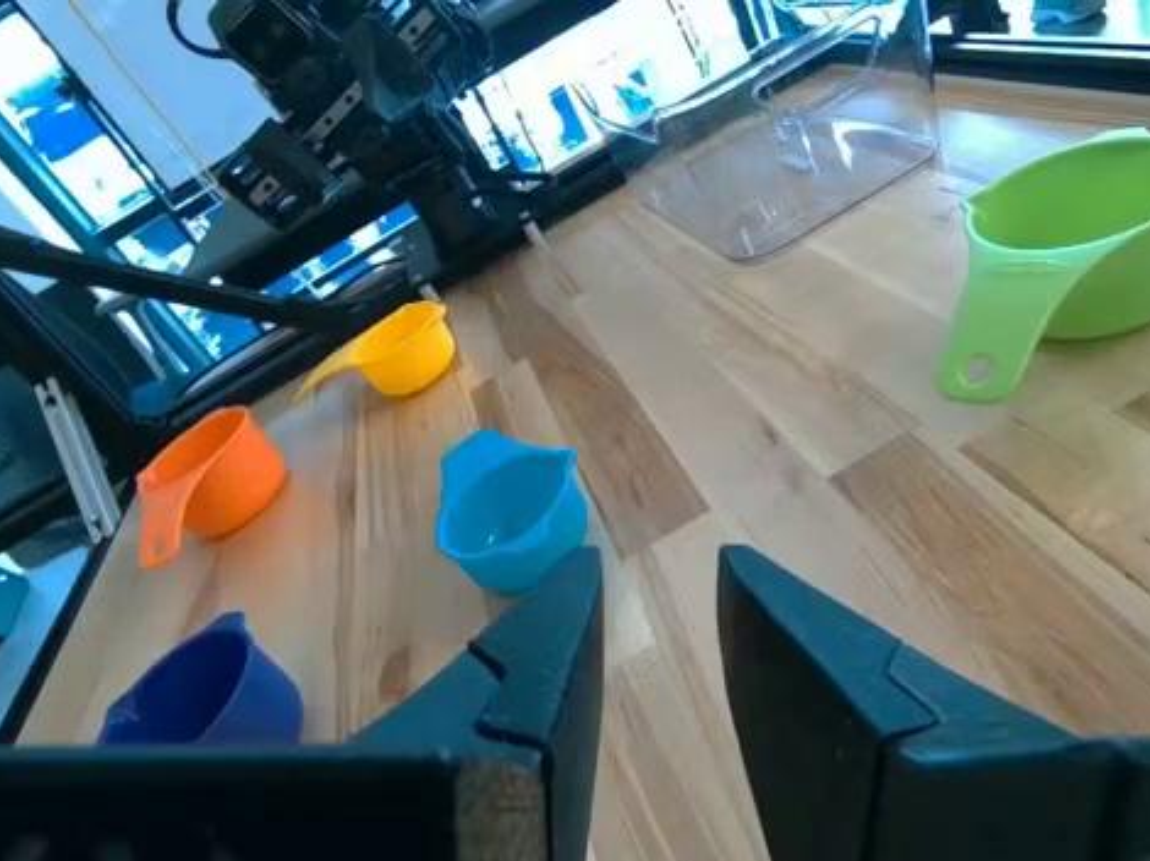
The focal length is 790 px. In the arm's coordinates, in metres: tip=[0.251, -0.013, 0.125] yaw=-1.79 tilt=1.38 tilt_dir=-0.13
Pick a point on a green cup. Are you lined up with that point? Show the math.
Green cup: at (1063, 211)
Where the gripper would land if lowered vertically: below the image
Gap right in the image: about 0.154 m
Gap up in the image: about 0.241 m
Image right, in the arm's axes = (cos(yaw), sin(yaw)) = (cos(-1.79), sin(-1.79)) = (-0.217, -0.976)
Image up, in the arm's axes = (-sin(yaw), cos(yaw)) = (0.976, -0.217)
Move = gap right * image right + gap up * image up = 0.154 * (-0.217, -0.976) + 0.241 * (0.976, -0.217) = (0.202, -0.203) m
Target = tip + move = (0.251, -0.013) + (0.202, -0.203) = (0.453, -0.216) m
Distance to move = sqrt(0.202^2 + (-0.203)^2) = 0.286 m
Lined up (within 0.02 m)? 0.286 >= 0.02, so no
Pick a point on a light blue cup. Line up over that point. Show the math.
Light blue cup: at (515, 509)
Where the gripper would land if lowered vertically: below the image
Gap right in the image: about -0.107 m
Gap up in the image: about 0.208 m
Image right, in the arm's axes = (cos(yaw), sin(yaw)) = (cos(-1.79), sin(-1.79)) = (-0.217, -0.976)
Image up, in the arm's axes = (-sin(yaw), cos(yaw)) = (0.976, -0.217)
Move = gap right * image right + gap up * image up = -0.107 * (-0.217, -0.976) + 0.208 * (0.976, -0.217) = (0.226, 0.059) m
Target = tip + move = (0.251, -0.013) + (0.226, 0.059) = (0.477, 0.046) m
Distance to move = sqrt(0.226^2 + 0.059^2) = 0.234 m
Already lined up (within 0.02 m)? 0.234 >= 0.02, so no
